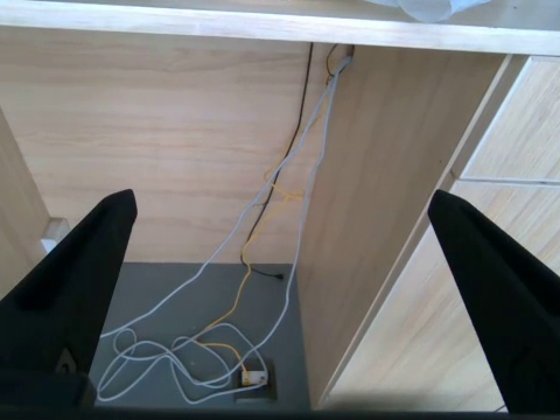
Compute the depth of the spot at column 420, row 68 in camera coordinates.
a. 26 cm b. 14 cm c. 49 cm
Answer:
c
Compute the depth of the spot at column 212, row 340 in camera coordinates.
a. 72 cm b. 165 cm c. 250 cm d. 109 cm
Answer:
d
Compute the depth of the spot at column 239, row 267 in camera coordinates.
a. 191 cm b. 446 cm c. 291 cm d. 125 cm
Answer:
d
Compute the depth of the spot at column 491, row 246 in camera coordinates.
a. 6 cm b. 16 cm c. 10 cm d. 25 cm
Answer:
c
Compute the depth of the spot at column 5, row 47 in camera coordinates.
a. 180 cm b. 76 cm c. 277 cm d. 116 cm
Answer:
b
